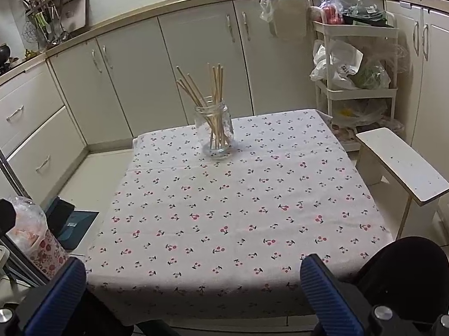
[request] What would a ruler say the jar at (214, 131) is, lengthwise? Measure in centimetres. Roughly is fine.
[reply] 14 cm
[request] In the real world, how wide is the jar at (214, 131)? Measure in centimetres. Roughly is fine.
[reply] 8 cm
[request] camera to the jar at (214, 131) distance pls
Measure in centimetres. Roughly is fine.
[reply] 59 cm
